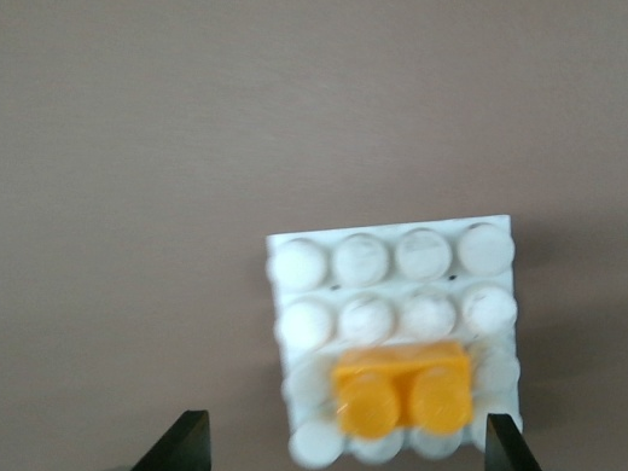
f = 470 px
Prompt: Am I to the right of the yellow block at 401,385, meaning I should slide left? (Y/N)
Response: N

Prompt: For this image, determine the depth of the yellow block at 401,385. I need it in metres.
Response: 0.209

